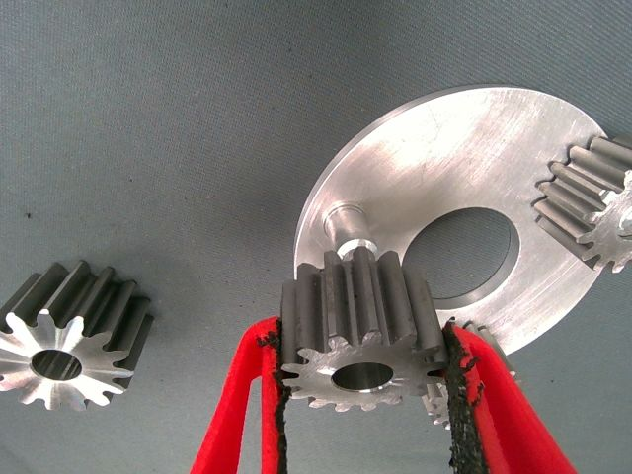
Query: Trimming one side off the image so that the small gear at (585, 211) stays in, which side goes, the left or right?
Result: Left
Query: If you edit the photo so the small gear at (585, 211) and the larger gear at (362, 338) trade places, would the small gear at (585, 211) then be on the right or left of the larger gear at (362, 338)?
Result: Left
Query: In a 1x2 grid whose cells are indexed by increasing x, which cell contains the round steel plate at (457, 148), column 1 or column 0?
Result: Column 1
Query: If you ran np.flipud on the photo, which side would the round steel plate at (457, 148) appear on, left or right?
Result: Right
